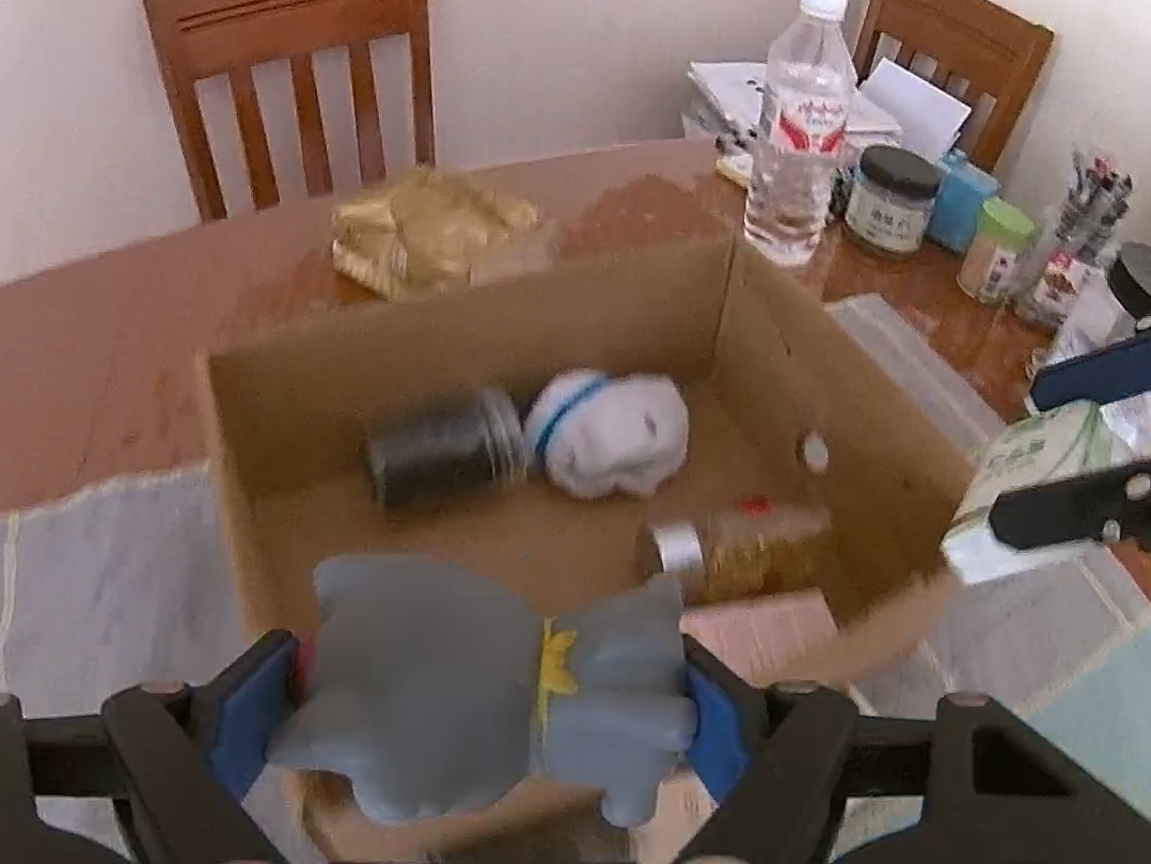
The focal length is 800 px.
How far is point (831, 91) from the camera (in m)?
0.46
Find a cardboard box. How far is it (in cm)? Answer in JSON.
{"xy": [767, 370], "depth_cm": 41.6}
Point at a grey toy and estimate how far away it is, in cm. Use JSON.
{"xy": [428, 707], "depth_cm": 12.1}
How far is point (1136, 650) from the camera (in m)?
0.34
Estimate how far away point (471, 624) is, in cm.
13.0
